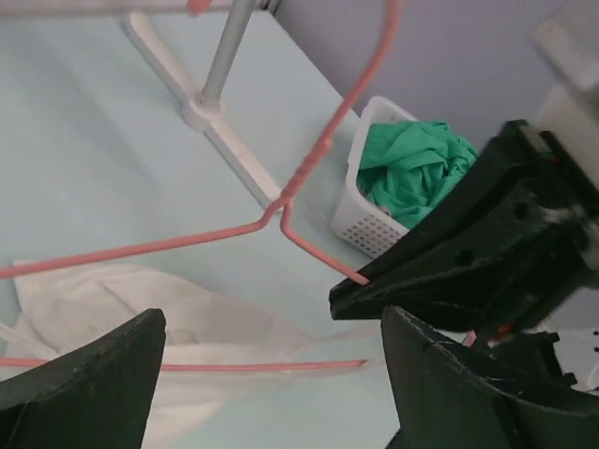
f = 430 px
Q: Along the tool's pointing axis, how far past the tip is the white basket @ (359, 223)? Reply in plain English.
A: The white basket is 0.323 meters ahead.
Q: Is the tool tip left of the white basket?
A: Yes.
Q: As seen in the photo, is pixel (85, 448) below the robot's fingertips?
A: Yes.
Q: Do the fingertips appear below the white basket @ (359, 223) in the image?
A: Yes.
